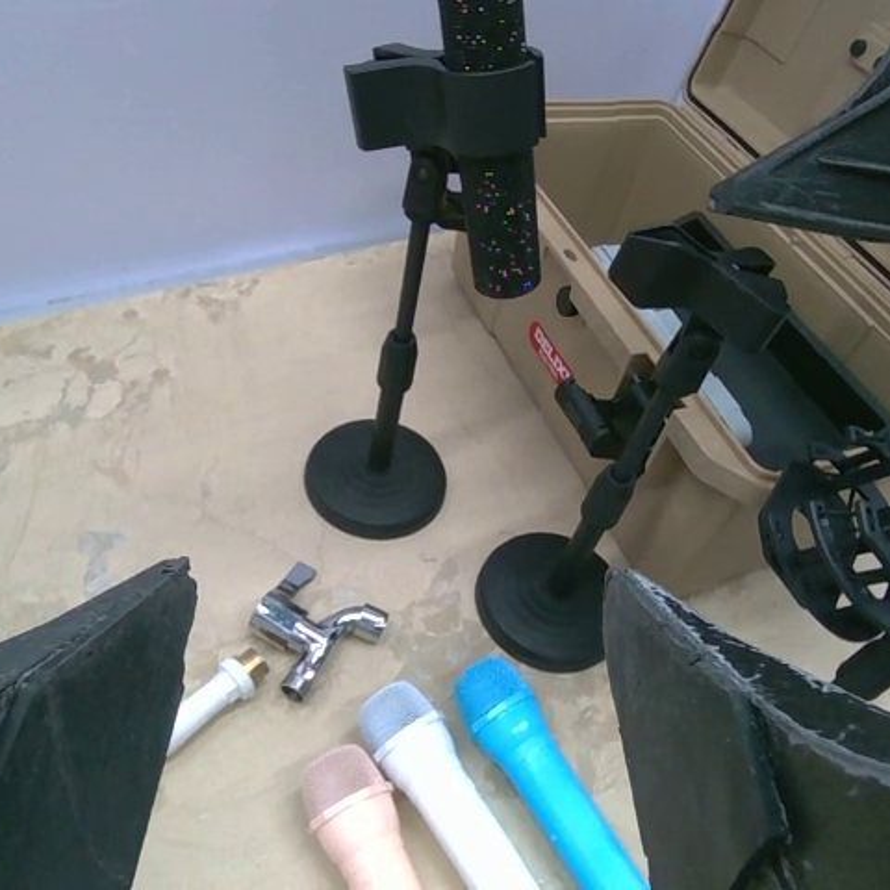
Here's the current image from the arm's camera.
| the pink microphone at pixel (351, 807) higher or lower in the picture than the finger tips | lower |
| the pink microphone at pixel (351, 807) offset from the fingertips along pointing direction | 2.3 inches |
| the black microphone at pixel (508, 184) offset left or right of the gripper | 1.7 inches right |
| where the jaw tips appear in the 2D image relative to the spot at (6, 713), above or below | above |
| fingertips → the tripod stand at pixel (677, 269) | 10.4 inches |
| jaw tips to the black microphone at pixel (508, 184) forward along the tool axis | 11.4 inches |
